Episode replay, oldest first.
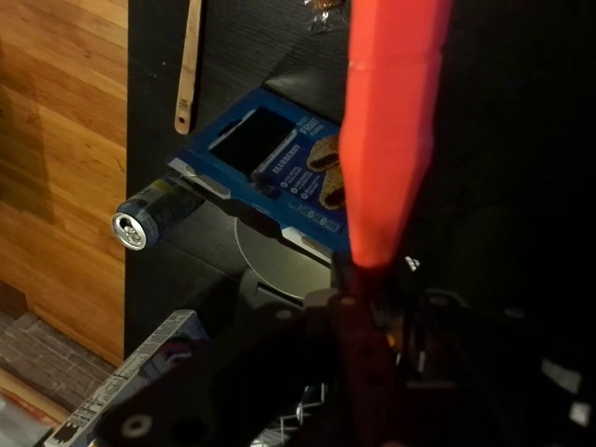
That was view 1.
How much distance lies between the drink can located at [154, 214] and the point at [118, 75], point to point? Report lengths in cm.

132.3

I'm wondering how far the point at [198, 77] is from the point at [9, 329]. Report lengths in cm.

360.2

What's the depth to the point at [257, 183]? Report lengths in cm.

43.1

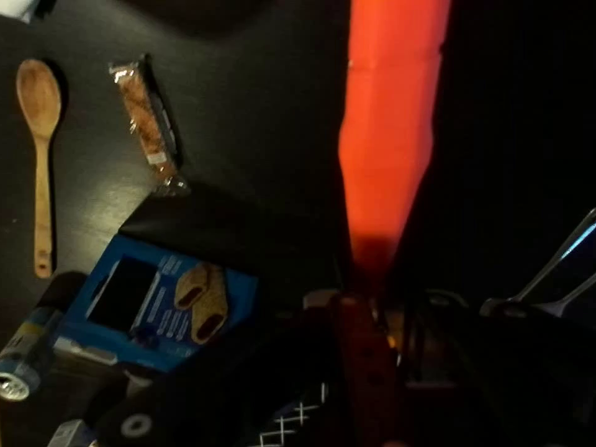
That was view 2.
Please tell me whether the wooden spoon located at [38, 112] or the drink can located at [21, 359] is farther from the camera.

drink can

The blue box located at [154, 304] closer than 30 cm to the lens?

nope

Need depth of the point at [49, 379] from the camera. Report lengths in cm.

79.5

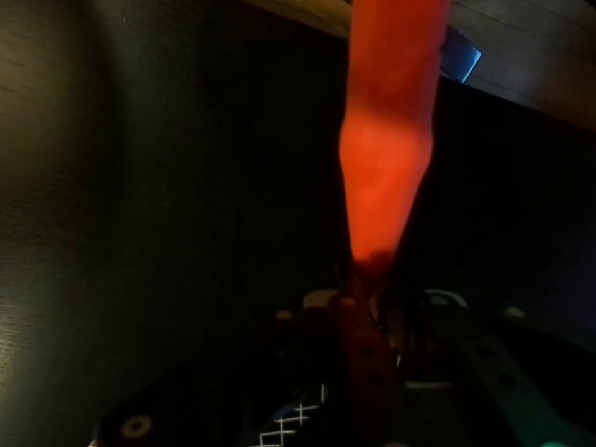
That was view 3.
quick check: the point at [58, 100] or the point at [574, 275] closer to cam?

point at [58, 100]

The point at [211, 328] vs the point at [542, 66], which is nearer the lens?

point at [211, 328]

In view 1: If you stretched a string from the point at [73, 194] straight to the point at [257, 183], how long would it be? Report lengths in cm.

211.7

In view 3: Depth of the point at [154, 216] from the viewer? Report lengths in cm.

32.6

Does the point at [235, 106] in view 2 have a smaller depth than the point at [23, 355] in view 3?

nope

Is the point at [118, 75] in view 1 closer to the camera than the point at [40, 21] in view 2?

nope

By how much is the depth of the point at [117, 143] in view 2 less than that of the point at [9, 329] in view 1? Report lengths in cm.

283.8

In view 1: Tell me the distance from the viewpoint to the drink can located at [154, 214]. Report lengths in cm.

58.4

